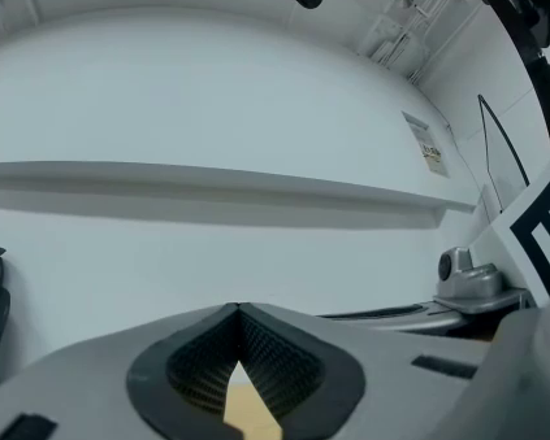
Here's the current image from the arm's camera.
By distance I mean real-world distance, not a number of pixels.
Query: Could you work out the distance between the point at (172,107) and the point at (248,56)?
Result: About 0.632 m.
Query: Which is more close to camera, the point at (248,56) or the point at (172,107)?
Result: The point at (172,107) is the nearer one.
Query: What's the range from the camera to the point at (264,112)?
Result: Around 0.801 m.
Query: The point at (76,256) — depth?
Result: I'd estimate 0.491 m.
